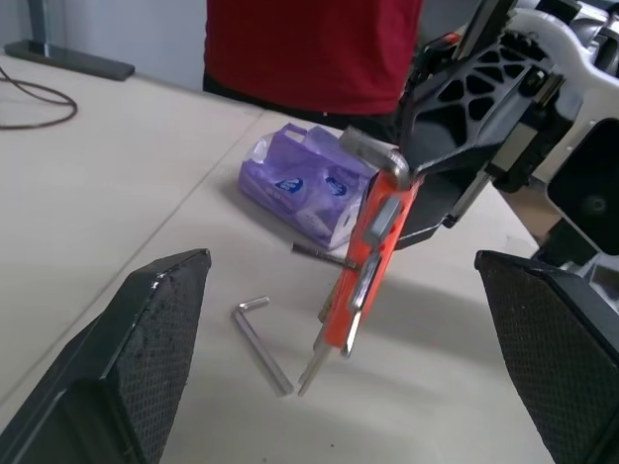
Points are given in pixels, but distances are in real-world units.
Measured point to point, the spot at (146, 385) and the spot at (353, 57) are 67.5 cm apart.
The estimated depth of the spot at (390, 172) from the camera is 8.5 cm.
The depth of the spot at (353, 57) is 65.1 cm.
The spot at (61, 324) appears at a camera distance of 20.4 cm.
